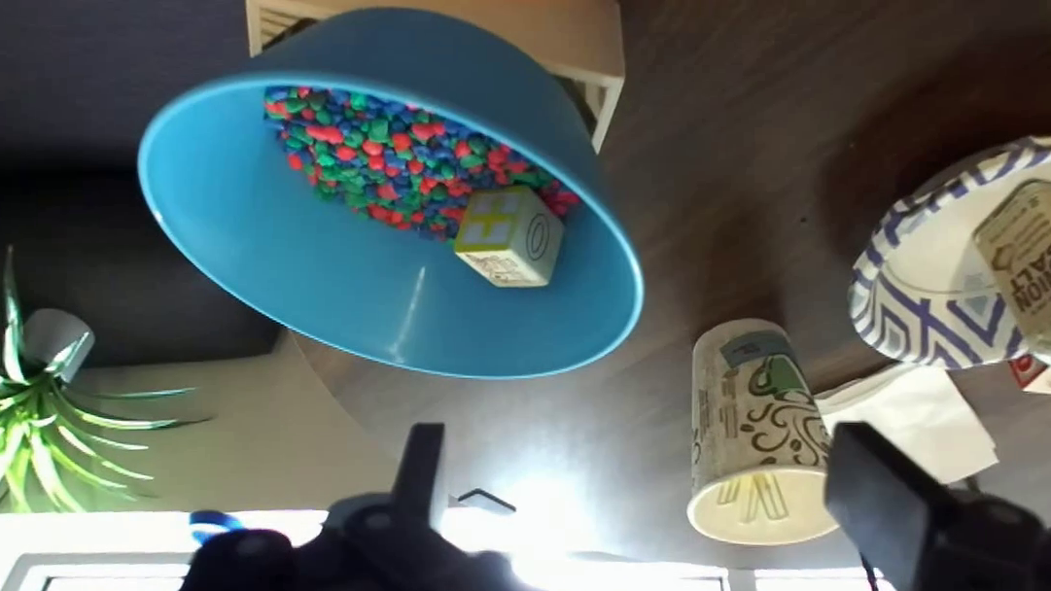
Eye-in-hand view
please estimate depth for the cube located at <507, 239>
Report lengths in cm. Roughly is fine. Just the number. 27
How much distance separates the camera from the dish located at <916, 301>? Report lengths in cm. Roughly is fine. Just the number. 40
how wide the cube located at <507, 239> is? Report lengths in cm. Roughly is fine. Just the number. 4
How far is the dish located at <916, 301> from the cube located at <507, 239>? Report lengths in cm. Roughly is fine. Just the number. 26
